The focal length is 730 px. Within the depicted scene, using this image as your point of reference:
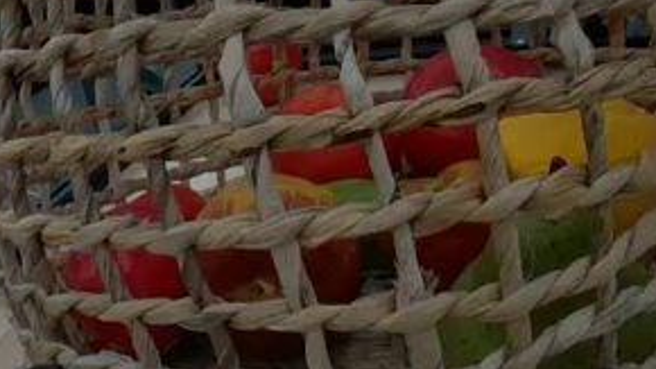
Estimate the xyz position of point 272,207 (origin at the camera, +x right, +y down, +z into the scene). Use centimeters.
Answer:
(-1.4, 0.6, 17.9)

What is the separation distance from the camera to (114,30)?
18.7 centimetres

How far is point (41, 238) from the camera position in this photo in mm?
208

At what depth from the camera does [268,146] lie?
0.579 feet

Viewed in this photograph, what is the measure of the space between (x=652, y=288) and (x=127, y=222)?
0.139 metres

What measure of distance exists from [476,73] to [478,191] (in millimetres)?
27

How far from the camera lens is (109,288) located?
0.656 ft

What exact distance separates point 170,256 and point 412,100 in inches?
3.03

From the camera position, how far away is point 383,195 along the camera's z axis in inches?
6.96

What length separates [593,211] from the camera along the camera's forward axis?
0.188m

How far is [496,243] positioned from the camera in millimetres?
178

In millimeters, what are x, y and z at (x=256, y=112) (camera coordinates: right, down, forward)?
(-17, -17, 176)

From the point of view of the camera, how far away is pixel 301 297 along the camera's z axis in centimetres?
18.1

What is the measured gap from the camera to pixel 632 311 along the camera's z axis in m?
0.193

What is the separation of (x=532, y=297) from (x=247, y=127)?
0.081 metres

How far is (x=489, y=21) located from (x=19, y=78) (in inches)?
5.18

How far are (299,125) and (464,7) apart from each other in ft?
0.152

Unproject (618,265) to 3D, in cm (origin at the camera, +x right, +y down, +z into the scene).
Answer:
(7.3, 2.1, 18.9)
